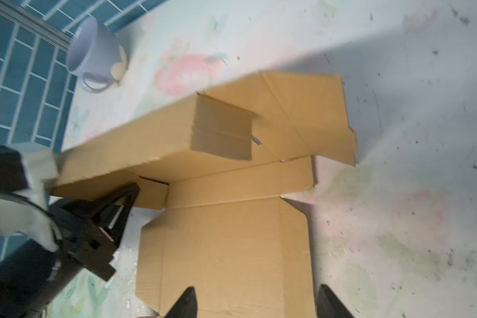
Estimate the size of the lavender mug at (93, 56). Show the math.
Real size ≈ 11.4 cm
Edges: (75, 75), (116, 36)
Apparent size = √((116 − 75)² + (75 − 36)²) = 57 px
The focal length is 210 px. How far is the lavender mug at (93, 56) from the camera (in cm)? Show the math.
Distance from the camera = focal length × real size ÷ apparent size = 210 × 11.4 ÷ 57 = 42.0 cm
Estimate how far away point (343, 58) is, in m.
0.240
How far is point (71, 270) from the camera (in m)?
0.206
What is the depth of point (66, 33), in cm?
62.1
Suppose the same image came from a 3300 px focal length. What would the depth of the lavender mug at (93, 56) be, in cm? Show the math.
Distance from the camera = focal length × real size ÷ apparent size = 3300 × 11.4 ÷ 57 = 660.0 cm
